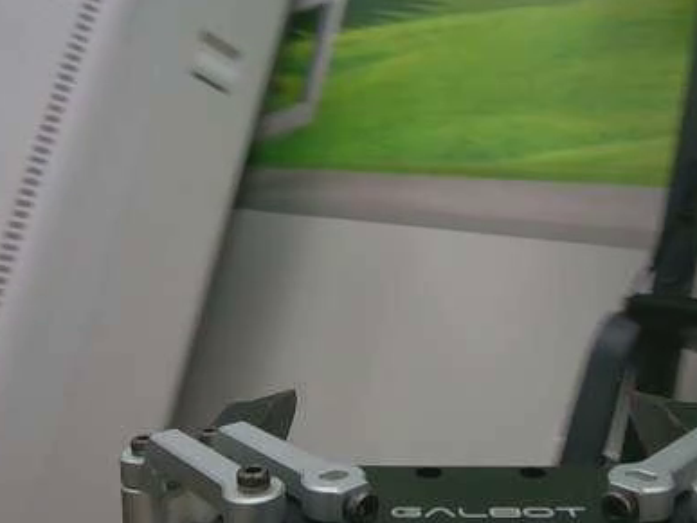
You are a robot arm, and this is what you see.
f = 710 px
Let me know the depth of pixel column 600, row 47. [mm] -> Depth: 973 millimeters.
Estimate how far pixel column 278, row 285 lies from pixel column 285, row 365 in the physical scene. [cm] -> Roughly 14.6 centimeters.
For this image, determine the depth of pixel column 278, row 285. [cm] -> 128.6 centimeters from the camera.
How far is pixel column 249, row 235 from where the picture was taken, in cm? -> Roughly 136.8 centimeters from the viewpoint.
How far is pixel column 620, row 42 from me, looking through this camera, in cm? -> Maybe 95.5 centimeters.
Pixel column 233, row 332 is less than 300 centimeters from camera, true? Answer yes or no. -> Yes.
